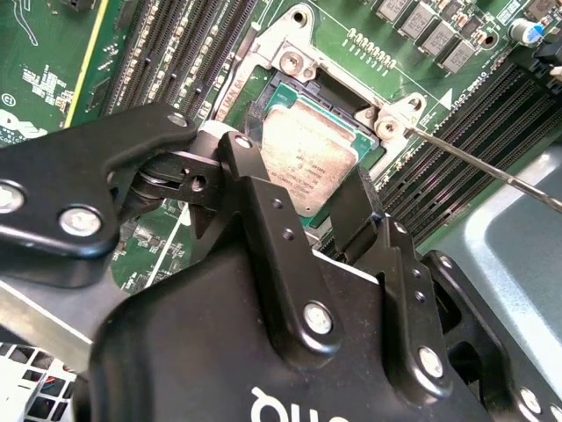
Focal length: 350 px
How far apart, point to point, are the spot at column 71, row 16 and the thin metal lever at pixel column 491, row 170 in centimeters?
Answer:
about 15 cm
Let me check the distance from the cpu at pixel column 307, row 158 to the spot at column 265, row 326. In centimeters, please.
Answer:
about 9 cm
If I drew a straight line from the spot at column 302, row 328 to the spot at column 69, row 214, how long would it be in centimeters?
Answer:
about 5 cm
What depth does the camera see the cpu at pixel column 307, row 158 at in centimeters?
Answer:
about 14 cm
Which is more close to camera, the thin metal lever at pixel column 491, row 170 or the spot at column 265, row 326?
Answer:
the spot at column 265, row 326
